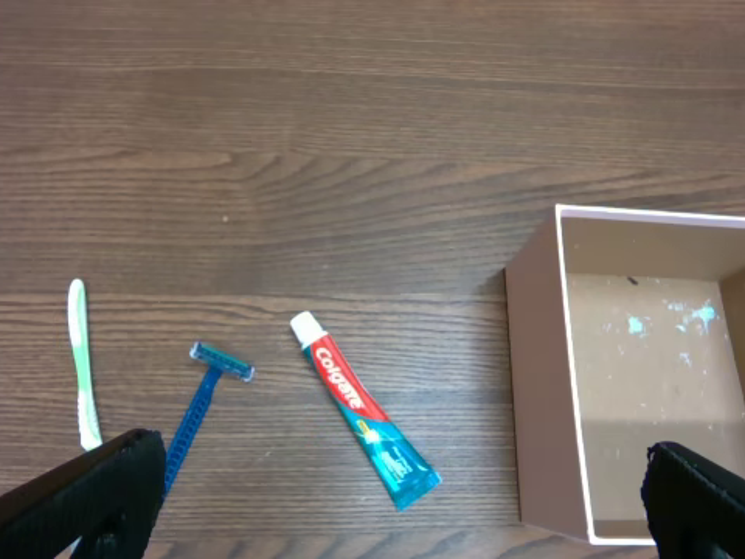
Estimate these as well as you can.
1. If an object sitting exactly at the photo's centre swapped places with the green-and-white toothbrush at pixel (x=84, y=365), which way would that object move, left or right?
left
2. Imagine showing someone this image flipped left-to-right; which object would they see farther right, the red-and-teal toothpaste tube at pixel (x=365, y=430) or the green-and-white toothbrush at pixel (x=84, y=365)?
the green-and-white toothbrush
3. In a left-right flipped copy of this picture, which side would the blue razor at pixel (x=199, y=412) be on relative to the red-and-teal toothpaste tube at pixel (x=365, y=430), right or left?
right
